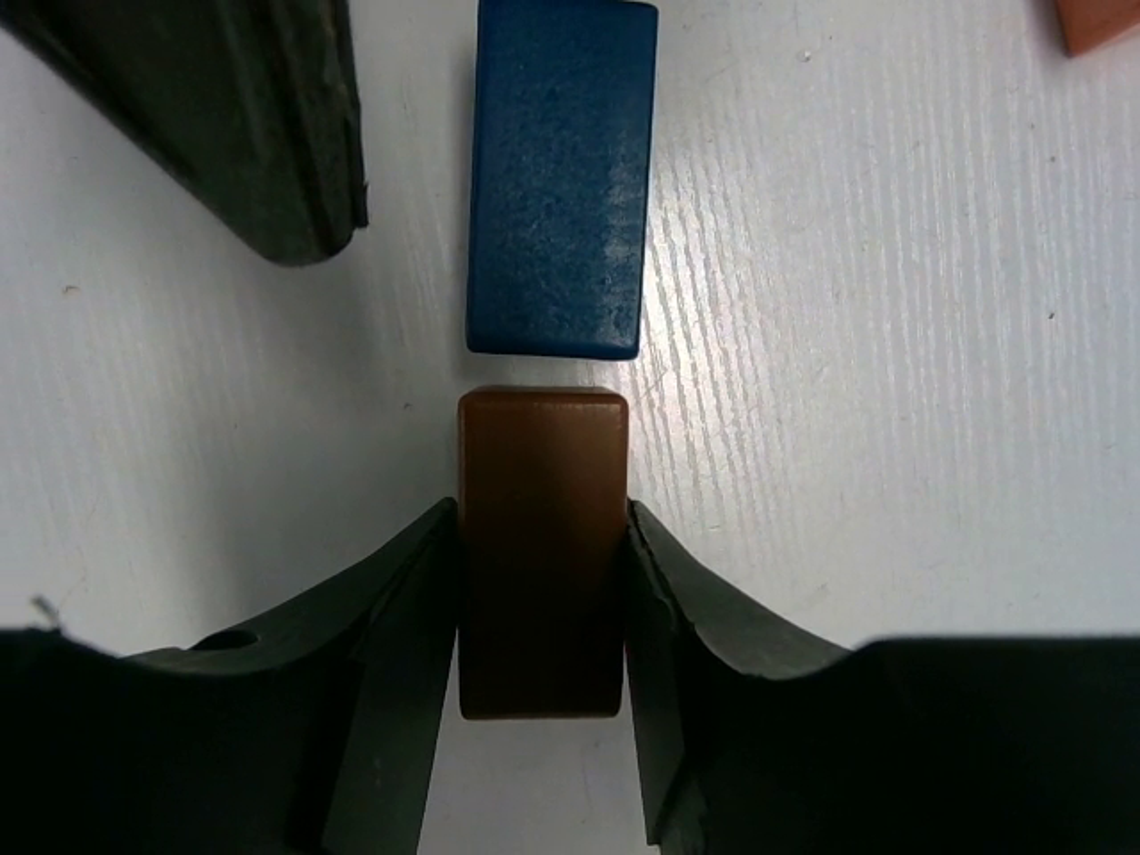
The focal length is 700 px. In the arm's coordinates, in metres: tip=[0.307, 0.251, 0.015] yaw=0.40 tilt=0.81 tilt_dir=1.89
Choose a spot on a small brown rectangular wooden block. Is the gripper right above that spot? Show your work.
Small brown rectangular wooden block: pixel (544, 554)
Spot straight below the gripper: (540, 515)
Offset right in the image ~ 0.000 m
Offset up in the image ~ -0.001 m
Image right, in the arm's axes = (cos(yaw), sin(yaw)) = (cos(0.40), sin(0.40)) = (0.921, 0.389)
Image up, in the arm's axes = (-sin(yaw), cos(yaw)) = (-0.389, 0.921)
Move = offset right * image right + offset up * image up = 0.000 * (0.921, 0.389) + (-0.001) * (-0.389, 0.921) = (0.000, -0.001) m
New position = tip + move = (0.307, 0.251) + (0.000, -0.001) = (0.307, 0.250) m
Distance to move = sqrt(0.000**2 + (-0.001)**2) = 0.001 m
Lined up (within 0.02 m)? 0.001 < 0.02, so yes
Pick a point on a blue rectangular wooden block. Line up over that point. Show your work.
Blue rectangular wooden block: pixel (561, 179)
Spot straight below the gripper: (540, 515)
Offset right in the image ~ 0.002 m
Offset up in the image ~ 0.063 m
Image right, in the arm's axes = (cos(yaw), sin(yaw)) = (cos(0.40), sin(0.40)) = (0.921, 0.389)
Image up, in the arm's axes = (-sin(yaw), cos(yaw)) = (-0.389, 0.921)
Move = offset right * image right + offset up * image up = 0.002 * (0.921, 0.389) + 0.063 * (-0.389, 0.921) = (-0.023, 0.059) m
New position = tip + move = (0.307, 0.251) + (-0.023, 0.059) = (0.284, 0.310) m
Distance to move = sqrt((-0.023)**2 + 0.059**2) = 0.063 m
Lined up already (within 0.02 m)? 0.063 >= 0.02, so no
